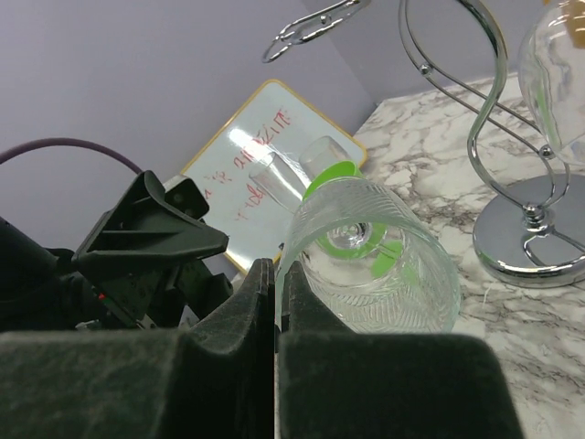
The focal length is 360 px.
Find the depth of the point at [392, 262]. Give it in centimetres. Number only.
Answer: 18.9
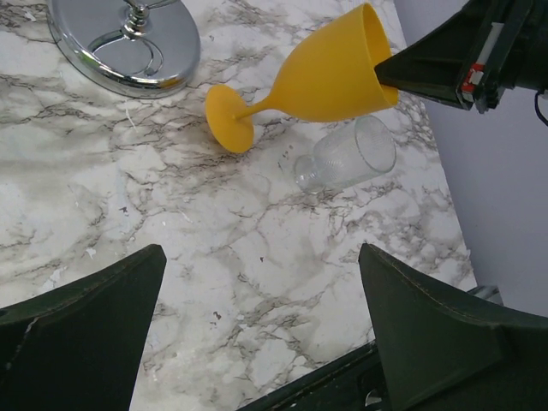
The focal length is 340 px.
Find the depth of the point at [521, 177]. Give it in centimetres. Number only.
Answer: 58.9
